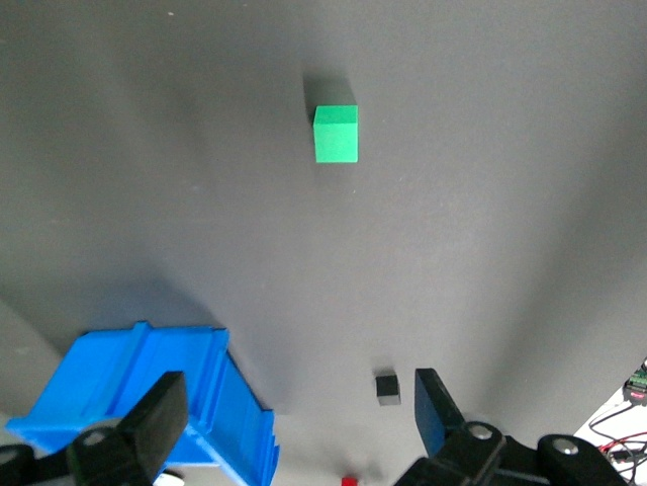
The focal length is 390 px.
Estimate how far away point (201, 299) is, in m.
0.528
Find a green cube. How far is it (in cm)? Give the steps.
Position in the image: (336, 122)
Edges: (336, 105), (336, 162)
Apparent size = 162 - 105 = 57 px
Physical size ≈ 4.7 cm
Distance = focal length * physical size / apparent size = 390 * 4.7 / 57 = 32.2 cm
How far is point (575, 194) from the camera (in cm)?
37.7
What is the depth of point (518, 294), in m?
0.481
